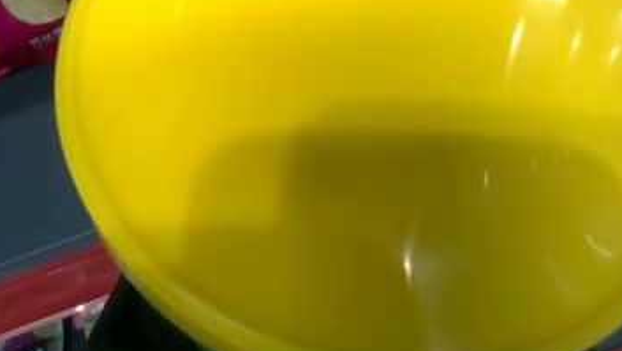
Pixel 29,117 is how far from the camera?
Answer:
~15.8 in.
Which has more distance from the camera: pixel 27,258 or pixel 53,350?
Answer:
Pixel 53,350.
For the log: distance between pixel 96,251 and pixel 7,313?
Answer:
~2.8 in.
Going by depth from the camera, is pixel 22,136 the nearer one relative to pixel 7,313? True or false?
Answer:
False.
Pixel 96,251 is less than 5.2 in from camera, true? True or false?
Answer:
False.
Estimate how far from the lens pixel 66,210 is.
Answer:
~13.8 in.
